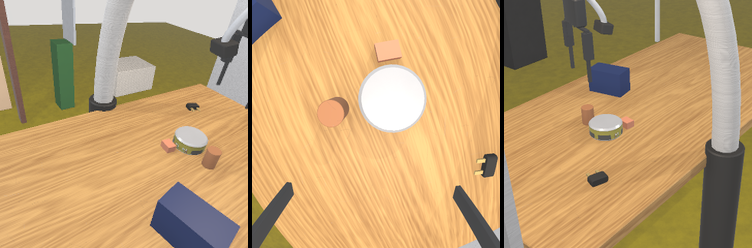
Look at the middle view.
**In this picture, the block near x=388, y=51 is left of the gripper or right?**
The side of the gripper that the block near x=388, y=51 is on is the right.

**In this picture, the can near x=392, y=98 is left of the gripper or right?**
The side of the gripper that the can near x=392, y=98 is on is the right.

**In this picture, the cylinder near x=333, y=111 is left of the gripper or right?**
The side of the gripper that the cylinder near x=333, y=111 is on is the left.

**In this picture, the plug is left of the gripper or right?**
The side of the gripper that the plug is on is the right.

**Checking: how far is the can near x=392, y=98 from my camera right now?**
The can near x=392, y=98 has a depth from the camera of 214mm.

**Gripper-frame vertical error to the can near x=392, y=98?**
The gripper's vertical error to the can near x=392, y=98, expressed in its own frame, is 44mm up.

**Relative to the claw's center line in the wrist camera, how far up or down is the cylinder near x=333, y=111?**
According to the wrist camera, the cylinder near x=333, y=111 sits relative to the claw's center line at 30mm up.

